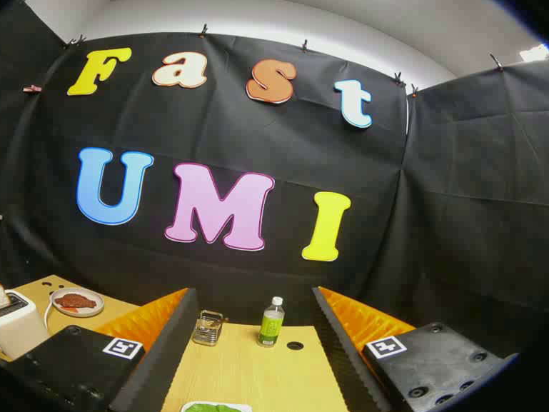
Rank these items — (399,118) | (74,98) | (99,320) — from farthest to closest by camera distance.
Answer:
(399,118) → (74,98) → (99,320)

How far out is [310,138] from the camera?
0.872m

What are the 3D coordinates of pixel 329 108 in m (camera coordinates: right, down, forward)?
(0.238, -0.465, 0.891)

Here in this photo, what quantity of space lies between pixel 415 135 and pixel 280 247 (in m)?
0.866

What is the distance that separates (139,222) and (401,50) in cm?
190.5

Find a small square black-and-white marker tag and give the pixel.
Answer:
(122, 348)

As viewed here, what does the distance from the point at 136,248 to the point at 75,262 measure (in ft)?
1.088

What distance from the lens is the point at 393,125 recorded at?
96.2 centimetres

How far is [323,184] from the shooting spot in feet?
2.898

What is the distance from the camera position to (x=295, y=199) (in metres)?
0.859

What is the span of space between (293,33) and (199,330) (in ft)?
5.078

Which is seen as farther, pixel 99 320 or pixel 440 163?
pixel 440 163

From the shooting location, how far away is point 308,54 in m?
0.873

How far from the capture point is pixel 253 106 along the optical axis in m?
0.821

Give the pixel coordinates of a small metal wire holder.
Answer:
(209, 328)

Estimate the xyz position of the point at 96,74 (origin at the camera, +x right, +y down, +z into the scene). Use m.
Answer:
(-0.790, -0.670, 0.648)

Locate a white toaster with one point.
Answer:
(9, 323)

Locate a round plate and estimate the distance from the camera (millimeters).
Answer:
(76, 302), 512 millimeters

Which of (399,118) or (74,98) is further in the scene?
(399,118)

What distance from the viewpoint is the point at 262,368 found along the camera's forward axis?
1.600 feet

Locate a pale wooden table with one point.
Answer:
(267, 375)

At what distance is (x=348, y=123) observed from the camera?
909 mm

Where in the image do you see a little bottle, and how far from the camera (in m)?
[270, 321], 0.597 m
